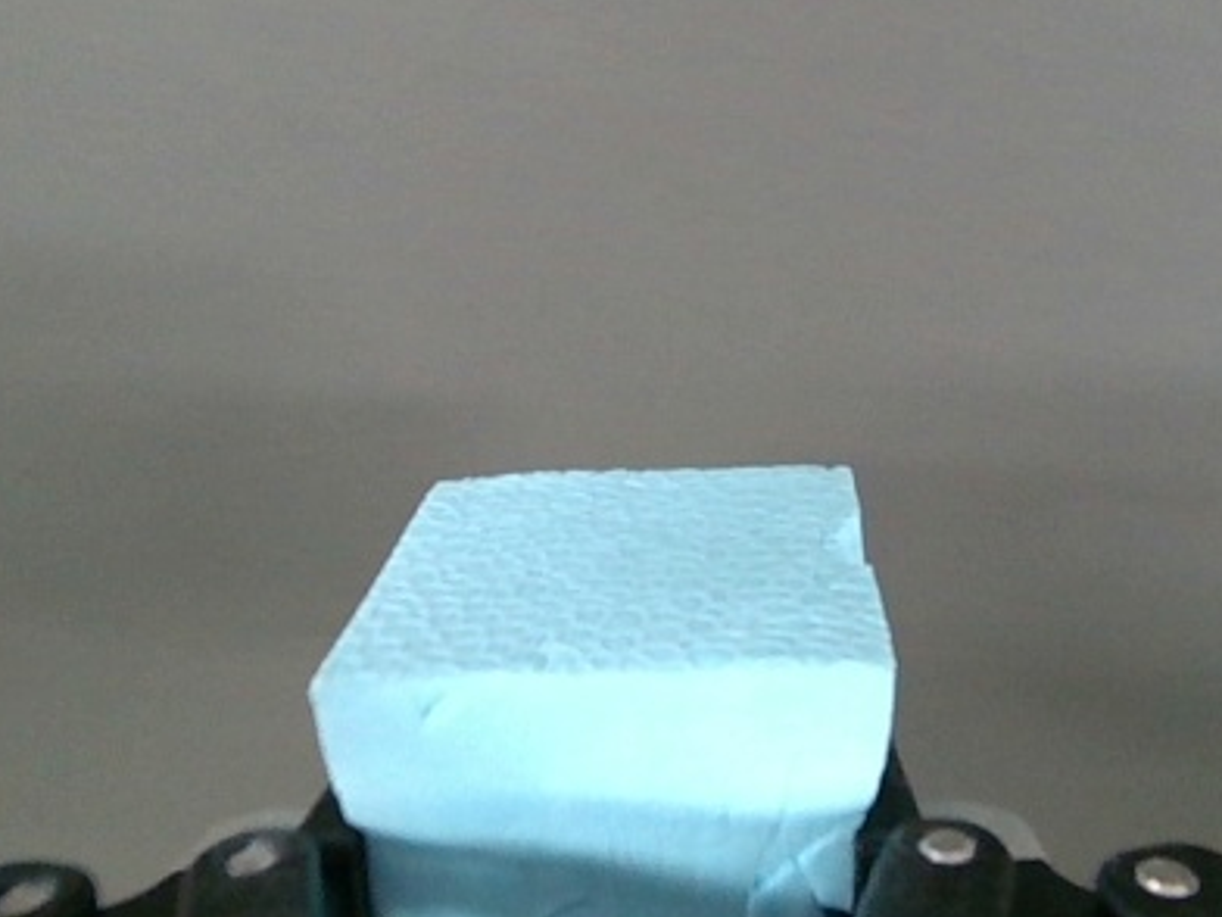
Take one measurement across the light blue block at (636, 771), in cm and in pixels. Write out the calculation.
True span: about 5.5 cm
Opposite edges: (331, 771), (880, 771)
Span in pixels = 880 - 331 = 549 px
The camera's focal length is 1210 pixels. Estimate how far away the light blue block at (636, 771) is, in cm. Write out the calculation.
Distance = focal length * true span / span in pixels = 1210 * 5.5 / 549 = 12.1 cm
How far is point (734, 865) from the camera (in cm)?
12.2
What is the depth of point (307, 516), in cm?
36.6
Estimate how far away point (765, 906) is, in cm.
12.2
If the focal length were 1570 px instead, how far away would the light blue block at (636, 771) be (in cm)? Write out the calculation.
Distance = focal length * true span / span in pixels = 1570 * 5.5 / 549 = 15.7 cm
